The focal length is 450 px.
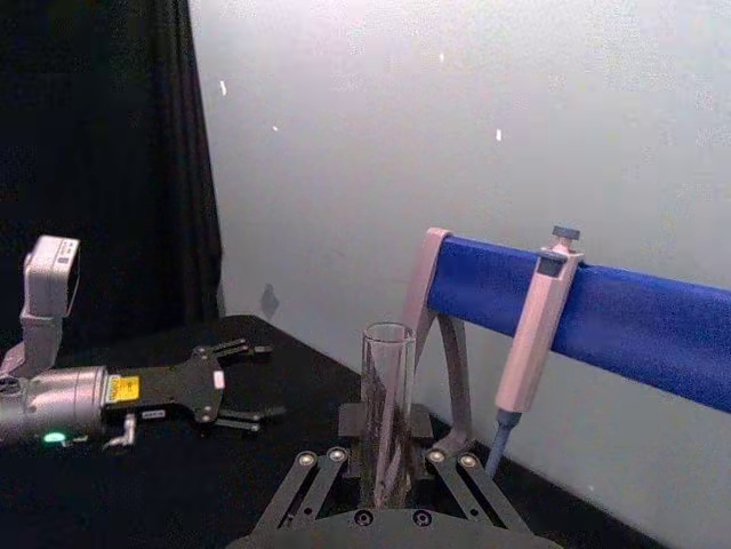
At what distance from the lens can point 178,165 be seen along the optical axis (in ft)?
3.021

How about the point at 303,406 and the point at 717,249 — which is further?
the point at 303,406

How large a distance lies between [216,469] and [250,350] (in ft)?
0.486

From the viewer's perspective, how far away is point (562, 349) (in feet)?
1.062

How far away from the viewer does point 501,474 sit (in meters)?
0.495

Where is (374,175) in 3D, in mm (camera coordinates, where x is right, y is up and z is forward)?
(16, 135, 614)

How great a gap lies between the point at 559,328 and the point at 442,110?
0.975 ft

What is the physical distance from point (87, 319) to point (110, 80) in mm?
463

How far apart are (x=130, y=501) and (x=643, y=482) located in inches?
19.50

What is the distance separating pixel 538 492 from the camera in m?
0.468

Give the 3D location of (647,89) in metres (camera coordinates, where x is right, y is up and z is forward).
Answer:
(0.231, 0.150, 0.362)

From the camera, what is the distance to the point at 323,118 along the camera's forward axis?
667 mm

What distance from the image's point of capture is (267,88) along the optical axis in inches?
29.76

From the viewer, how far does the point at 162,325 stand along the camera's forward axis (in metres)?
1.006

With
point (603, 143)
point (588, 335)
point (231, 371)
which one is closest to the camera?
point (588, 335)

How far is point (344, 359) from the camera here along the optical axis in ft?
2.435

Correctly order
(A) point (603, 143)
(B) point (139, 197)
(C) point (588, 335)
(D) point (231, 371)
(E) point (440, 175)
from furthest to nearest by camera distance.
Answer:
1. (B) point (139, 197)
2. (D) point (231, 371)
3. (E) point (440, 175)
4. (A) point (603, 143)
5. (C) point (588, 335)

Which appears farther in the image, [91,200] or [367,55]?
[91,200]

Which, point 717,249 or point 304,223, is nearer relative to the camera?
point 717,249

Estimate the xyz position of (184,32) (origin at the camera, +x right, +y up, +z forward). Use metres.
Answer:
(-0.358, 0.486, 0.895)

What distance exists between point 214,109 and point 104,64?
203 millimetres

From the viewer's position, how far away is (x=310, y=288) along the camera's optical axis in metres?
0.779

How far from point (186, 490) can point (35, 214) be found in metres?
0.620
